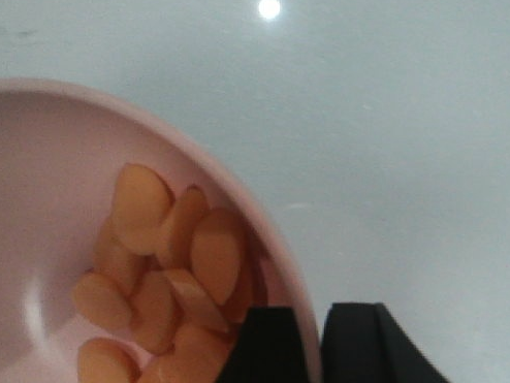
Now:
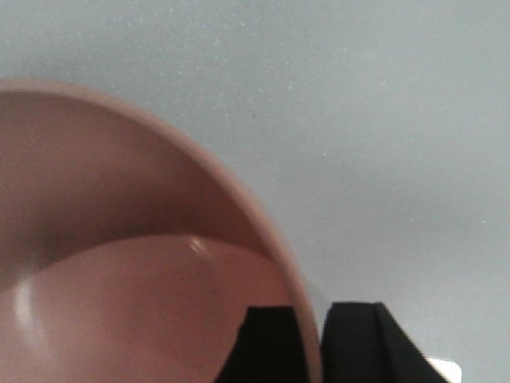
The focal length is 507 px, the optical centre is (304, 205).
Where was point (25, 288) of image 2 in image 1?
hidden
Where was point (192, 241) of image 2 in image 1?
hidden
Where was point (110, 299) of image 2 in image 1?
hidden
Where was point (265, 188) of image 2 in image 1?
[402, 276]
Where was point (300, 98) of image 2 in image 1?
[424, 205]
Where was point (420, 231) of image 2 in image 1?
out of view
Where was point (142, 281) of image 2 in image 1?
hidden
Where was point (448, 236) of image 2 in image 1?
out of view
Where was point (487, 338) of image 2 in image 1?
out of view
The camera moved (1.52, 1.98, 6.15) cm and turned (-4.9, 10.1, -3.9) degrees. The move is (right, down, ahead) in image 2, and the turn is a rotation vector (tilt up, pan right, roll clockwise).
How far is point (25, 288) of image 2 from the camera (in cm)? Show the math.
Same point in image 1: hidden, so can't triangulate
Estimated depth ≈ 16.3 cm
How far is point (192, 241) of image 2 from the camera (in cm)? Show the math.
Same point in image 1: hidden, so can't triangulate
Estimated depth ≈ 16.8 cm
